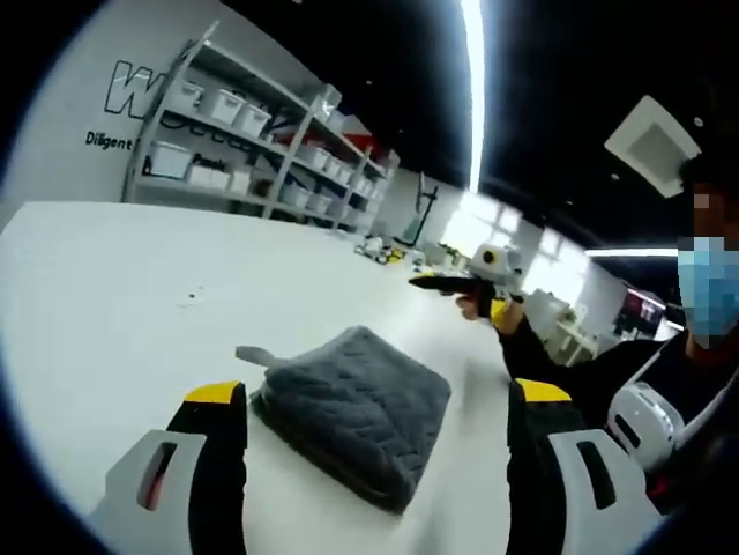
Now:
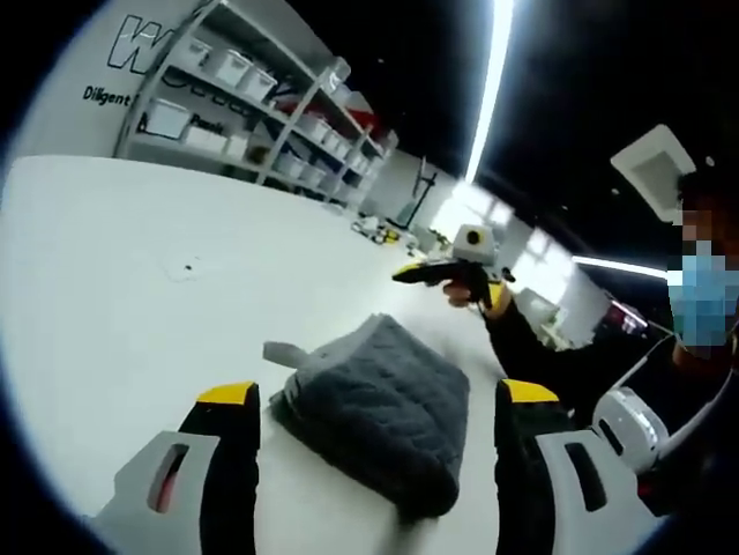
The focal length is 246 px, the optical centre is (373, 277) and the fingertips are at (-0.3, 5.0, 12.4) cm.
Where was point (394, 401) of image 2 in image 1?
[347, 398]
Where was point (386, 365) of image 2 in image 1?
[349, 369]
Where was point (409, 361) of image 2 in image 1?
[378, 366]
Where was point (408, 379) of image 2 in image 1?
[371, 381]
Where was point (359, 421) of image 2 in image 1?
[310, 412]
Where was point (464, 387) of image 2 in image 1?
[438, 391]
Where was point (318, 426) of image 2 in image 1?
[285, 421]
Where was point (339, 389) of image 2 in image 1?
[294, 384]
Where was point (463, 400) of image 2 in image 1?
[433, 403]
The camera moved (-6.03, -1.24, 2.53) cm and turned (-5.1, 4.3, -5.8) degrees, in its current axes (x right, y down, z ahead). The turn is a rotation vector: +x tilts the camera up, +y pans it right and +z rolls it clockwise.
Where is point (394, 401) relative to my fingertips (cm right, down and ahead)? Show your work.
In image 1: (347, 398)
Lens distortion: too large to triangulate
Depth by eye ≈ 16.7 cm
Right of the camera ≈ 1.6 cm
Down from the camera ≈ 9.3 cm
Offset = (right, down, depth) − fingertips = (1.6, 9.3, 16.7) − (-0.3, 5.0, 12.4) = (1.9, 4.3, 4.3) cm
Between the fingers? no
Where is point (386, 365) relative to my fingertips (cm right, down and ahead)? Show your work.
In image 1: (349, 369)
Lens distortion: small
Corrected for the turn = (349, 369) rotated by (5.1, -4.3, 5.8) degrees = (323, 342)
Shift in x = 323 − 386 = -63 px
Pixels from centre = 323 − 373 = -50 px
Depth = (focal length × move right − pixels from centre × move ahead) / shift = (246 × (-6.03) − (-50) × 2.53) / (-63) = (-1483.38 − (-126.5)) / (-63) = -1356.88 / (-63) = 21.5 cm
Right of the camera ≈ 1.2 cm
Down from the camera ≈ 8.1 cm
Offset = (right, down, depth) − fingertips = (1.2, 8.1, 21.5) − (-0.3, 5.0, 12.4) = (1.5, 3.1, 9.1) cm
Between the fingers? no
